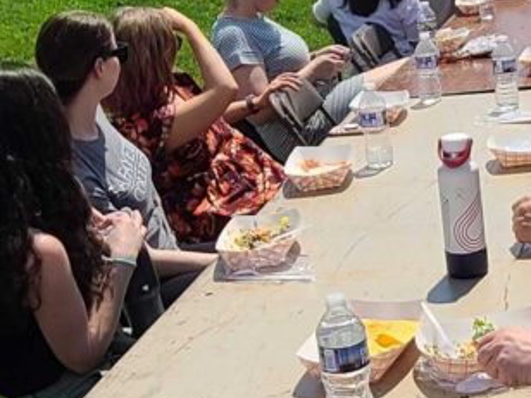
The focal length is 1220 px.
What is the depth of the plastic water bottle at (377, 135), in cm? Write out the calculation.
Opposite edges: (365, 87), (382, 171)
Actual span ≈ 33.4 cm
Span in the image = √((382 − 365)² + (171 − 87)²) = 86 px
Distance = focal length × actual span ÷ span in the image = 1220 × 33.4 ÷ 86 = 473.8 cm
